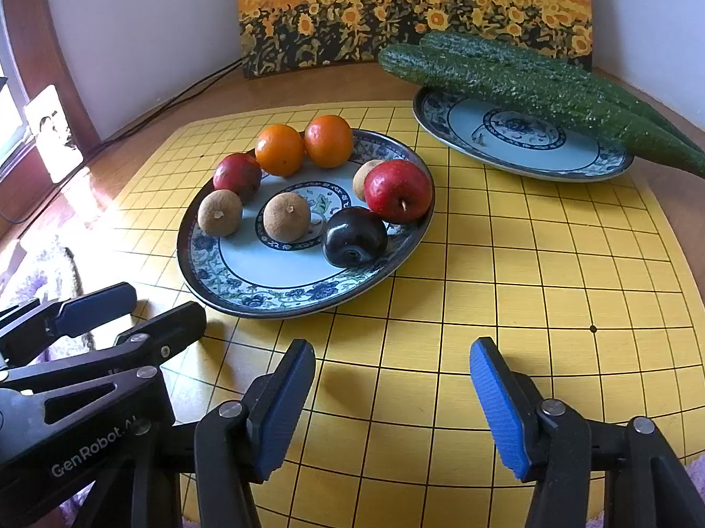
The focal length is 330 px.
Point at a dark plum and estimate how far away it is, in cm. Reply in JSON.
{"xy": [355, 236], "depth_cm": 13.6}
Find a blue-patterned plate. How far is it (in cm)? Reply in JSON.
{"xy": [245, 276], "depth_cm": 15.2}
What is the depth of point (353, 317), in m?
0.14
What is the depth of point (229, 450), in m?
0.06
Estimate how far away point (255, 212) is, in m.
0.18
